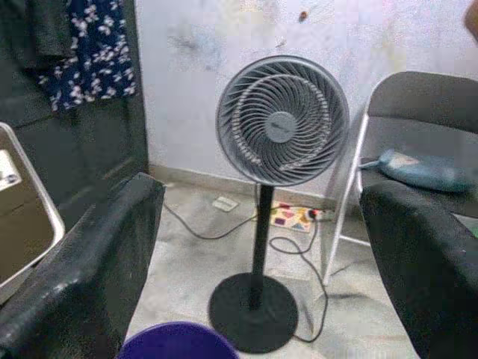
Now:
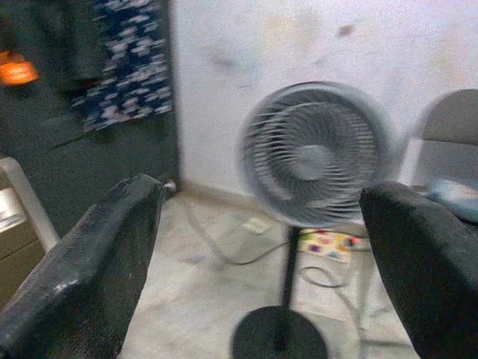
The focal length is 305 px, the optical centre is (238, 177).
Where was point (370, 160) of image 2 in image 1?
[333, 125]
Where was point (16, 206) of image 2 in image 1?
[11, 167]
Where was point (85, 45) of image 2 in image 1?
[49, 21]
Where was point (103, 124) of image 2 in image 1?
[71, 103]
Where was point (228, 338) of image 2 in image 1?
[206, 303]
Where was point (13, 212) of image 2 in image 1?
[10, 172]
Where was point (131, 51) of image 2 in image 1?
[95, 30]
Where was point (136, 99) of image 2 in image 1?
[103, 79]
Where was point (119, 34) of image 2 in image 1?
[84, 11]
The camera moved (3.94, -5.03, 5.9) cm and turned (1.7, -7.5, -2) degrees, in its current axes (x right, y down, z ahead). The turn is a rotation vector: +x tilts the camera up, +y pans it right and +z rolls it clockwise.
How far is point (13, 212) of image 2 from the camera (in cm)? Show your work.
Match in image 1: (10, 172)
Lens distortion: small
Corrected for the turn = (10, 172) rotated by (-1.7, 7.5, 2) degrees = (67, 174)
Shift in x = 67 - 13 = 54 px
Pixels from centre = 67 - 238 = -171 px
Depth = (focal length * move right - pixels from centre * move ahead) / shift = (305 * 3.94 - (-171) * 5.9) / 54 = (1201.7 - (-1008.9)) / 54 = 2210.6 / 54 = 40.9 cm
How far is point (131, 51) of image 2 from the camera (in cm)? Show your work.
Match in image 1: (95, 30)
Lens distortion: small
Corrected for the turn = (95, 30) rotated by (-1.7, 7.5, 2) degrees = (147, 44)
Shift in x = 147 - 131 = 16 px
Pixels from centre = 147 - 238 = -91 px
Depth = (focal length * move right - pixels from centre * move ahead) / shift = (305 * 3.94 - (-91) * 5.9) / 16 = (1201.7 - (-536.9)) / 16 = 1738.6 / 16 = 108.7 cm
